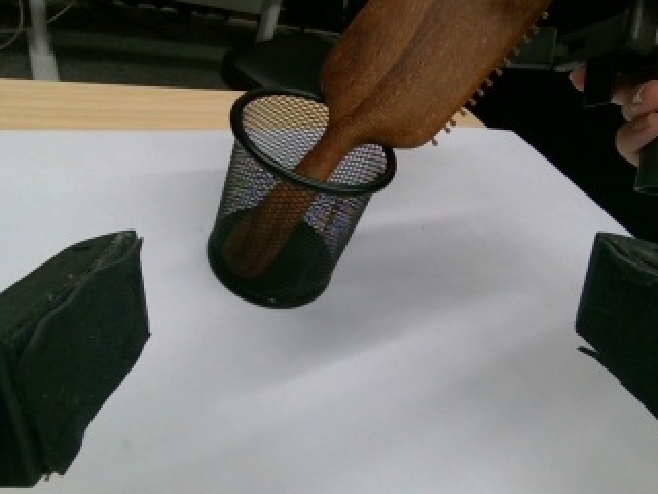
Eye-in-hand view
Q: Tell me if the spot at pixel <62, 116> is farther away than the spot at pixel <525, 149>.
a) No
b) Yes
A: a) No
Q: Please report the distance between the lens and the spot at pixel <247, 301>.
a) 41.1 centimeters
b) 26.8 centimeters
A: b) 26.8 centimeters
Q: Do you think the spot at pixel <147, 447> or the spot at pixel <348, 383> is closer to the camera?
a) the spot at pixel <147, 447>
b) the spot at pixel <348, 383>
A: a) the spot at pixel <147, 447>
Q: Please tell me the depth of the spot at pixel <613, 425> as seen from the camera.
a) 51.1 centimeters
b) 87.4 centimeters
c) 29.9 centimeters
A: c) 29.9 centimeters
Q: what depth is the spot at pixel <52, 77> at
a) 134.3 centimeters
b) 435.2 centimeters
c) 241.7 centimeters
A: a) 134.3 centimeters
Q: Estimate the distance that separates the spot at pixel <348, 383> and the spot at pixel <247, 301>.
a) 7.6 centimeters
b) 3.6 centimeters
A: a) 7.6 centimeters
